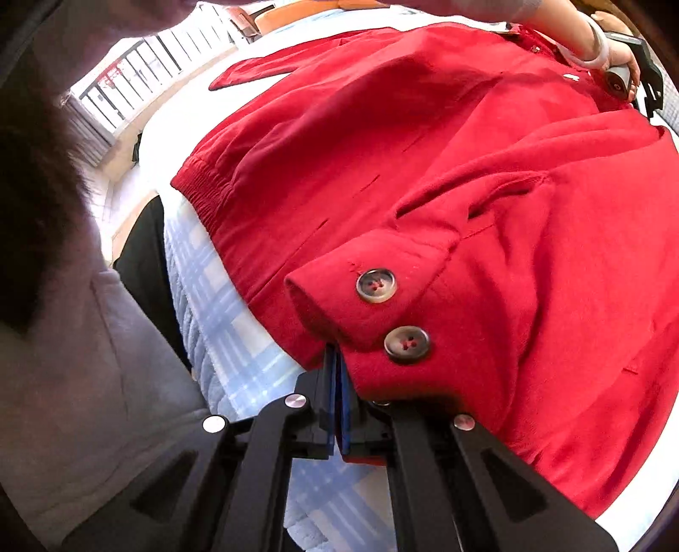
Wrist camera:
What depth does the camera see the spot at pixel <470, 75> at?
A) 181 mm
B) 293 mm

A) 181 mm

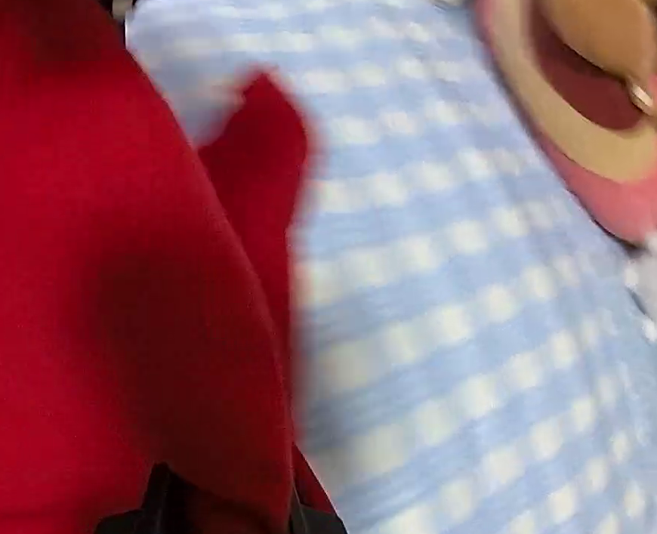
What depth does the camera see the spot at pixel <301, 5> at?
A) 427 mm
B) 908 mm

A) 427 mm

